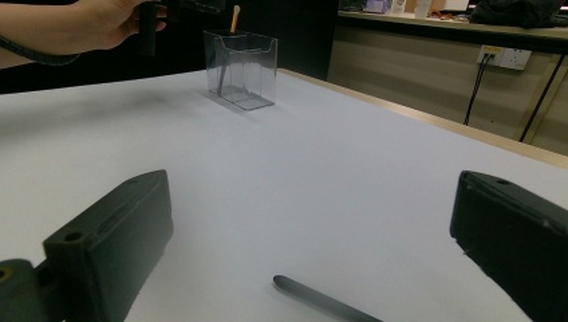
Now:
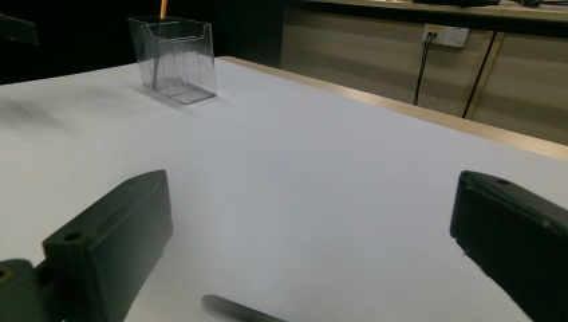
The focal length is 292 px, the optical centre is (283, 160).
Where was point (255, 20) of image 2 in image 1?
[307, 36]
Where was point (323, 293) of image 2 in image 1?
[377, 286]
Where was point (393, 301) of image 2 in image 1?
[444, 301]
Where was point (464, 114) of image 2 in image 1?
[520, 139]
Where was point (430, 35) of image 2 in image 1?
[487, 56]
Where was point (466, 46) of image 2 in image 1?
[528, 69]
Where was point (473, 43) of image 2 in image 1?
[536, 66]
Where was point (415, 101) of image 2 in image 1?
[466, 121]
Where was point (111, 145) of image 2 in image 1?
[185, 141]
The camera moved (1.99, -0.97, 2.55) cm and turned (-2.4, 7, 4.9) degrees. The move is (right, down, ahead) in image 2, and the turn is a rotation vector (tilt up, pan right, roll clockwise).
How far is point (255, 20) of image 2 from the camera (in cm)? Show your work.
Same point in image 1: (307, 36)
Lens distortion: small
Without the rotation = (307, 36) rotated by (2.4, -7, -4.9) degrees = (260, 21)
Disparity in x = 260 - 255 = 5 px, too small to triangulate
Estimated depth ≈ 120.2 cm
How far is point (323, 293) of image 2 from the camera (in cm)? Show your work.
Same point in image 1: (377, 286)
Lens distortion: small
Without the rotation = (377, 286) rotated by (2.4, -7, -4.9) degrees = (347, 261)
Disparity in y = 261 - 293 = -32 px
Pixels from centre = 261 - 160 = 101 px
Depth = (focal length · move down - pixels from centre · move ahead) / disparity = (292 · (-0.97) - 101 · 2.55) / (-32) = (-283.24 - 257.55) / (-32) = -540.79 / (-32) = 16.9 cm
